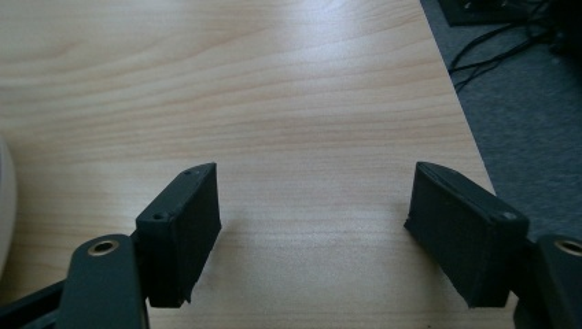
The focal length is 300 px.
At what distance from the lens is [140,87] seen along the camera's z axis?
0.496 ft

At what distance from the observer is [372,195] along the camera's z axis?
0.367 feet

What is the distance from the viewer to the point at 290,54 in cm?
15.6

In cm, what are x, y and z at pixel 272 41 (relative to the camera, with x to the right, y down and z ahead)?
(-1.0, -6.7, 16.2)

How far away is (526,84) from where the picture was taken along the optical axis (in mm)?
985

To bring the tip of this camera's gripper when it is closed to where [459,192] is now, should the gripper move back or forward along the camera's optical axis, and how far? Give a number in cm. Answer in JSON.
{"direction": "back", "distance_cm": 4.1}

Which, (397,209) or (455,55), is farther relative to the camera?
(455,55)

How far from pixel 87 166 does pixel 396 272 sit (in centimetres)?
13.1

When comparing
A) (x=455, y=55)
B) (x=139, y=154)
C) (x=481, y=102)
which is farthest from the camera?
(x=455, y=55)

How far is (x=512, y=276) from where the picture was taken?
0.063m

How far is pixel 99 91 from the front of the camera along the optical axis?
0.498ft

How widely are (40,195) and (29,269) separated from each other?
1.22 inches

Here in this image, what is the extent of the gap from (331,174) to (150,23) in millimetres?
147

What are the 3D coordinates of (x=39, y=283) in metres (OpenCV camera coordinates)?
(-0.088, 0.042, 0.104)

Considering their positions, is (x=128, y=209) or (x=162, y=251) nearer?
(x=162, y=251)

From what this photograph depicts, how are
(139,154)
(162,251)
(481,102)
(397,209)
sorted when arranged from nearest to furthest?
1. (162,251)
2. (397,209)
3. (139,154)
4. (481,102)

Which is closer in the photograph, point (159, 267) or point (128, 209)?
point (159, 267)

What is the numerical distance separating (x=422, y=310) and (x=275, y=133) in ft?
0.277

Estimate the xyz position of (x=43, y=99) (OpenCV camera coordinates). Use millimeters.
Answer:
(-126, -33, 152)

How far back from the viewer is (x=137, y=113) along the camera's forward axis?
142mm

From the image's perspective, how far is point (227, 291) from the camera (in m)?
0.098

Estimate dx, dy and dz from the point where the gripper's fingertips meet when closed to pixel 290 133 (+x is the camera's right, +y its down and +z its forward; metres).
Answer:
(-0.009, -0.020, 0.017)

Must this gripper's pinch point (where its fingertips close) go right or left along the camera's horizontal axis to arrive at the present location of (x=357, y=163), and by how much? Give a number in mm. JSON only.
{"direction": "right", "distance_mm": 18}

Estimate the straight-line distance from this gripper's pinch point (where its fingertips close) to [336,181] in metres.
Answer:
0.010

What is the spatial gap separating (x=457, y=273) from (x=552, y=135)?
1103mm

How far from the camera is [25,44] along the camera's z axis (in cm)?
17.7
